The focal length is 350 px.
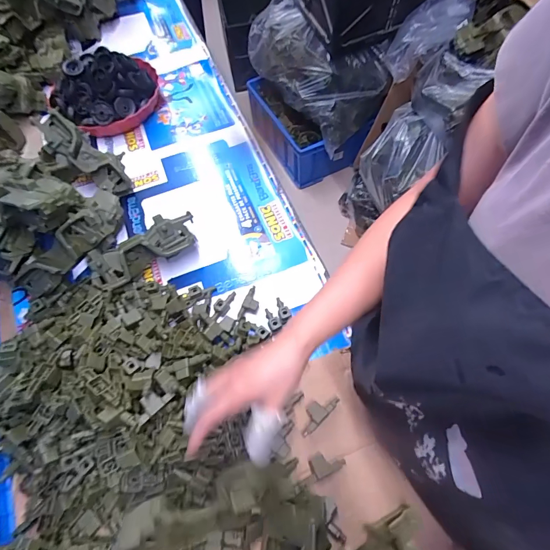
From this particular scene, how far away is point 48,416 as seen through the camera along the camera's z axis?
433 millimetres

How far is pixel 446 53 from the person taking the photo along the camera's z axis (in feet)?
3.073

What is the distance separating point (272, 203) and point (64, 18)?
30.42 inches

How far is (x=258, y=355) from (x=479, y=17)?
4.371 feet

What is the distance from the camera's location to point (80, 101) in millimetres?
727

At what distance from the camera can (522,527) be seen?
0.195m

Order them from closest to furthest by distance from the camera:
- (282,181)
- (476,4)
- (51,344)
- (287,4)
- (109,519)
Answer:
1. (109,519)
2. (51,344)
3. (476,4)
4. (287,4)
5. (282,181)

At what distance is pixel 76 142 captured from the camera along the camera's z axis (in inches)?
24.55

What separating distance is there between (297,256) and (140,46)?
87.5cm

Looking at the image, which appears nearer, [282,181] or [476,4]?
[476,4]

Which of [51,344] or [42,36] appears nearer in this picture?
[51,344]

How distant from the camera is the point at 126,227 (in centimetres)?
65.3

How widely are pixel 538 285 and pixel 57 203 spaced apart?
21.56 inches

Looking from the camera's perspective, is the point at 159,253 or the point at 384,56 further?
the point at 384,56

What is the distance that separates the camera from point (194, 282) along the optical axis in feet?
1.958

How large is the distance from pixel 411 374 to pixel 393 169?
92.9 centimetres

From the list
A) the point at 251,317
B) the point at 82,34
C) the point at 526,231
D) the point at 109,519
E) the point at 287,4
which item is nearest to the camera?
the point at 526,231

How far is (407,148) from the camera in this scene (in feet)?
3.341

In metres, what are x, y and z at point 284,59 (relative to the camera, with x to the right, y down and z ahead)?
(0.032, -0.760, 1.224)

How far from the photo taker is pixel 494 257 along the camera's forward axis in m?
0.187

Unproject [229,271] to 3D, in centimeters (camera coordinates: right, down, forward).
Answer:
(-8.0, -0.6, 61.2)

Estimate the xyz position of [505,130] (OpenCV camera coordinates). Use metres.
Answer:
(0.150, -0.094, 0.225)

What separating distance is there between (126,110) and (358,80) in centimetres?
86.0
